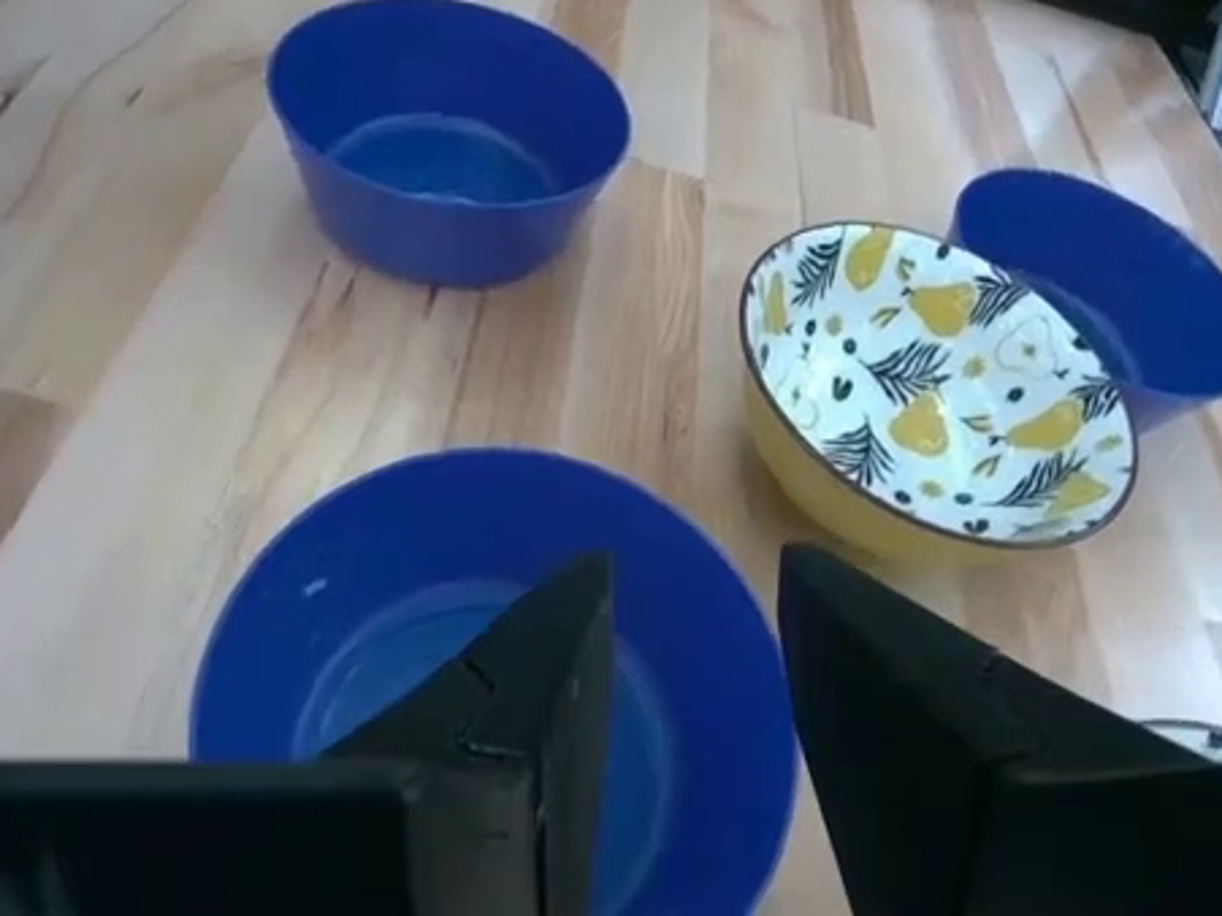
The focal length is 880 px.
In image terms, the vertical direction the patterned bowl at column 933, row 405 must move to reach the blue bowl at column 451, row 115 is up.
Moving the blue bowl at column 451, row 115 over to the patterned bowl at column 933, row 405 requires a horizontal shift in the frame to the right.
